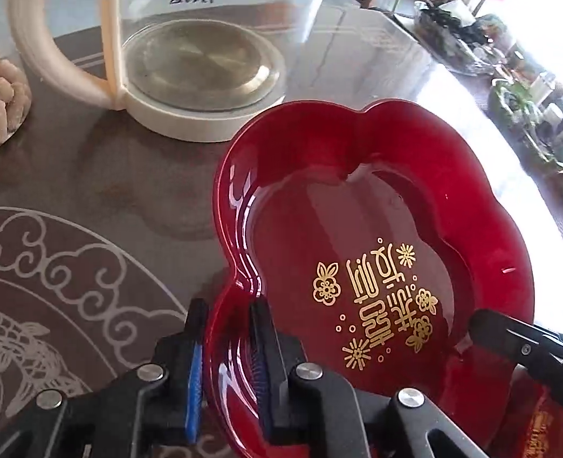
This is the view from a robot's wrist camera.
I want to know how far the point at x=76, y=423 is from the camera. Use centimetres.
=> 6 cm.
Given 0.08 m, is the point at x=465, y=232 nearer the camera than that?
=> No.
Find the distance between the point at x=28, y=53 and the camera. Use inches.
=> 5 in.
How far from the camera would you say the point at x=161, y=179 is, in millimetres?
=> 212 mm.
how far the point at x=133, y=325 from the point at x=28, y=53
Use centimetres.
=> 17 cm.
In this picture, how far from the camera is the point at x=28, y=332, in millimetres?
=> 143 mm.
